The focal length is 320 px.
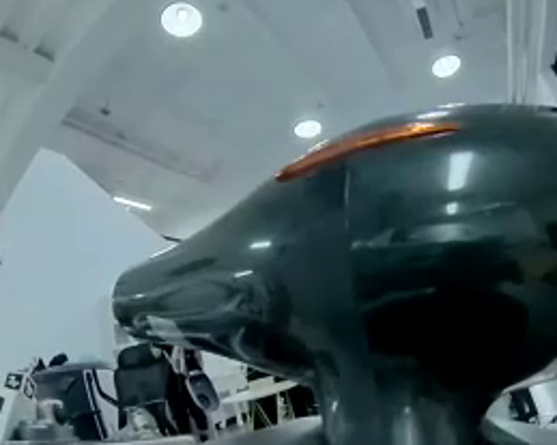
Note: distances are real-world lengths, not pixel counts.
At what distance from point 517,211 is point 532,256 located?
1.2 centimetres

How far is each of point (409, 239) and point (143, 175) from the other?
30.525 ft

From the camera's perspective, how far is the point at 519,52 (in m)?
4.114

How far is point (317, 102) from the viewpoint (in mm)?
6990

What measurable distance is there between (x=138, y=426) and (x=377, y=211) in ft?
8.695

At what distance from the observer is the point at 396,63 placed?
19.492 feet

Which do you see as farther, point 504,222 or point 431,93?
point 431,93

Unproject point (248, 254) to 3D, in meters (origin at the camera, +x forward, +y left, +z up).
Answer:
(0.101, 0.009, -0.010)

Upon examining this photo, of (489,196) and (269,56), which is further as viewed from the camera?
(269,56)

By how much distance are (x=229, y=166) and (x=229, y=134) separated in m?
1.228

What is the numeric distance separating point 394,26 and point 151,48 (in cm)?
421.0

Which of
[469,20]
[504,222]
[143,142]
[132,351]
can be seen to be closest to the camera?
[504,222]

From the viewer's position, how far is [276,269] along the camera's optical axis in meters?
0.093

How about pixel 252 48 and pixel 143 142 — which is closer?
pixel 252 48

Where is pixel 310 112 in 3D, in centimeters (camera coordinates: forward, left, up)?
(725.0, -62.9, 246.2)

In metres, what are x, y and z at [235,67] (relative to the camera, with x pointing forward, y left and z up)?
(6.090, 0.917, 2.848)

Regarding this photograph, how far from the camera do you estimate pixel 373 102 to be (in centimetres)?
697.7

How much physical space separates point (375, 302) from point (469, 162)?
0.044 metres

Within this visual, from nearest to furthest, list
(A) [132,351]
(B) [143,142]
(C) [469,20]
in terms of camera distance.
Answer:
(A) [132,351]
(C) [469,20]
(B) [143,142]

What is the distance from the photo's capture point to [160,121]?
709.9cm

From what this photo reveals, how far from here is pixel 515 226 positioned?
6.3 cm

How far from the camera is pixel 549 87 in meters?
4.058

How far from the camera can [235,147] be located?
320.78 inches
